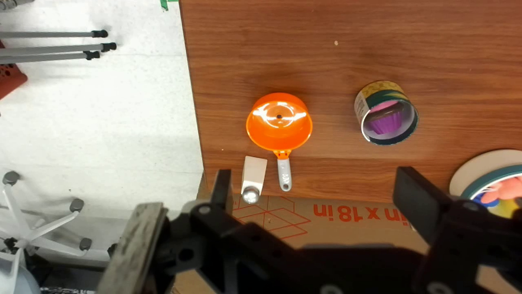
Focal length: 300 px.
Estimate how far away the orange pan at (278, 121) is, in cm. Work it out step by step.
Actual size: about 7.7 cm
Opposite edges: (266, 149), (311, 121)
Apparent size = sqrt((311 - 266)^2 + (149 - 121)^2) = 53 px
Distance from the camera = focal length * actual size / apparent size = 300 * 7.7 / 53 = 43.6 cm
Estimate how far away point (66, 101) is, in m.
1.319
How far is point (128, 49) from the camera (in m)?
1.157
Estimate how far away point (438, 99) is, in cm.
39.6
